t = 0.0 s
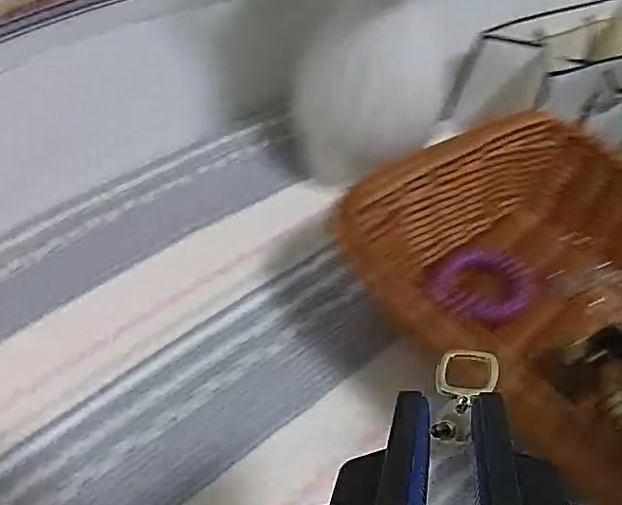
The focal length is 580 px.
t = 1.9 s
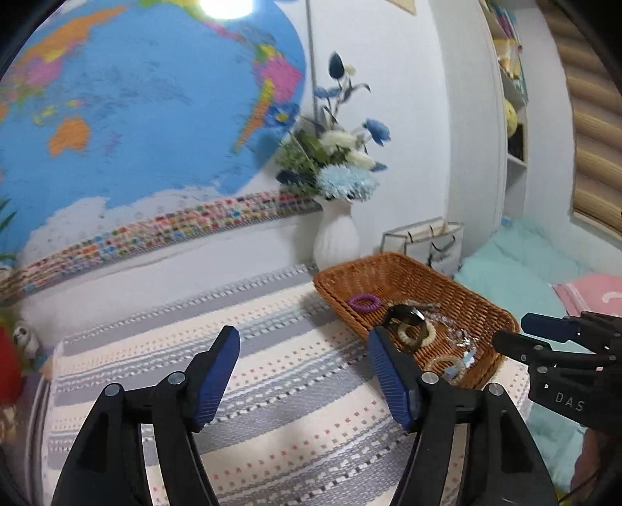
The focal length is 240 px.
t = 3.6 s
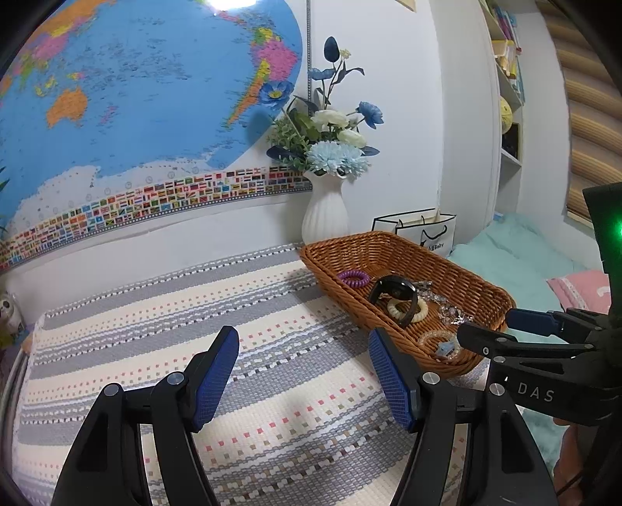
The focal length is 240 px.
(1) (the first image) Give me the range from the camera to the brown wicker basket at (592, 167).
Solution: 32.8 cm
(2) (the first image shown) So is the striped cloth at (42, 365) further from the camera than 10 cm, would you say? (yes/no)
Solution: yes
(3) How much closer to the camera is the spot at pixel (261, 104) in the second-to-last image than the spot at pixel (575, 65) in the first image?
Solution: 8.8 cm
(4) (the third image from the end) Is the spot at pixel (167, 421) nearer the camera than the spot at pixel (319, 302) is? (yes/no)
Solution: yes
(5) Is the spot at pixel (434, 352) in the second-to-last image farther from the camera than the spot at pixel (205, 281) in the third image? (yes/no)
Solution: no
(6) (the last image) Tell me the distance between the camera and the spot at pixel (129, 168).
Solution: 30.1 cm
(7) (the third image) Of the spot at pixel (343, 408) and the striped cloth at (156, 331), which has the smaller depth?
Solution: the spot at pixel (343, 408)
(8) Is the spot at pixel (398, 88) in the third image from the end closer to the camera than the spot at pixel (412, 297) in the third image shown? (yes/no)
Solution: no
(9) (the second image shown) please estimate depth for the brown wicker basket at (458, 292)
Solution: 31.6 cm
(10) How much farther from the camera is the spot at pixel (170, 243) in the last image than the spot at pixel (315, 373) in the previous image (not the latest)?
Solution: 10.8 cm
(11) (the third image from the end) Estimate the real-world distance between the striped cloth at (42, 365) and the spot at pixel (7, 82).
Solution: 14.2 cm
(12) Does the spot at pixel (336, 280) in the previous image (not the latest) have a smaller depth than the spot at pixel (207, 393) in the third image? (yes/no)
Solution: no
